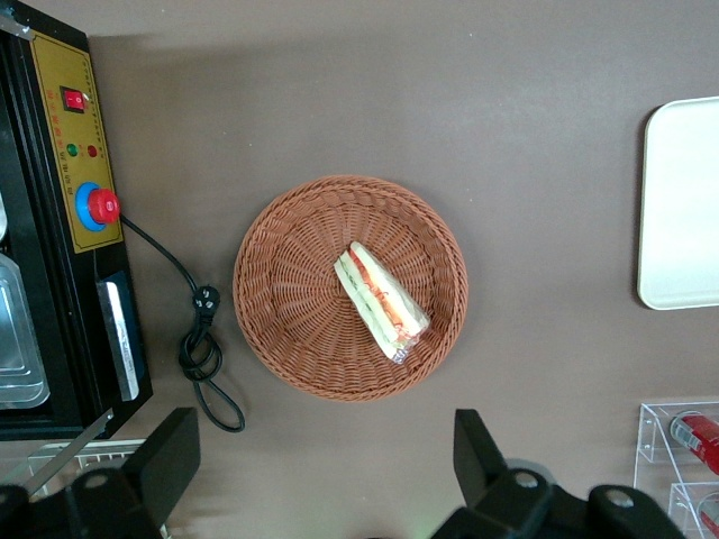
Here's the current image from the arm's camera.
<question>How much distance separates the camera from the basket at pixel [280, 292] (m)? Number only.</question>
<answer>0.589</answer>
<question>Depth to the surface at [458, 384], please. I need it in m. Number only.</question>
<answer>0.627</answer>
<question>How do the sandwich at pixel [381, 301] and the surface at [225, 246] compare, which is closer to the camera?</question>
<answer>sandwich at pixel [381, 301]</answer>
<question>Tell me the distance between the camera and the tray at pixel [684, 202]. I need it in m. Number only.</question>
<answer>0.554</answer>
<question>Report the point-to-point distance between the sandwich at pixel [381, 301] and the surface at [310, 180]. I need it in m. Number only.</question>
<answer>0.189</answer>
